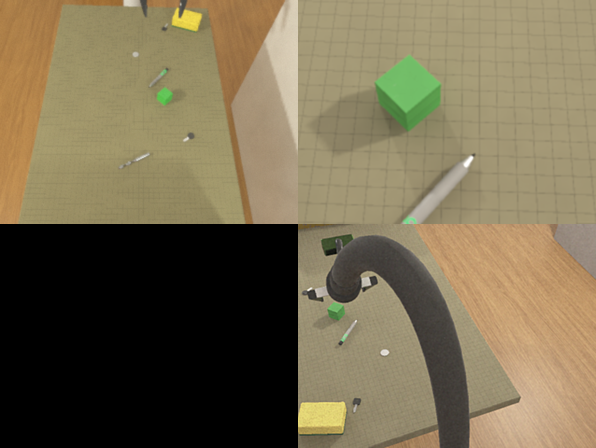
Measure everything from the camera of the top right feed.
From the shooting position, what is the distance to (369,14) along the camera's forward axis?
42.6cm

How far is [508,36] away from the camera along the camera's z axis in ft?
1.379

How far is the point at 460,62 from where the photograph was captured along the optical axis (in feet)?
1.339

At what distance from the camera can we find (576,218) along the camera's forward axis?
0.354m

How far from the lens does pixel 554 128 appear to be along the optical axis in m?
0.384
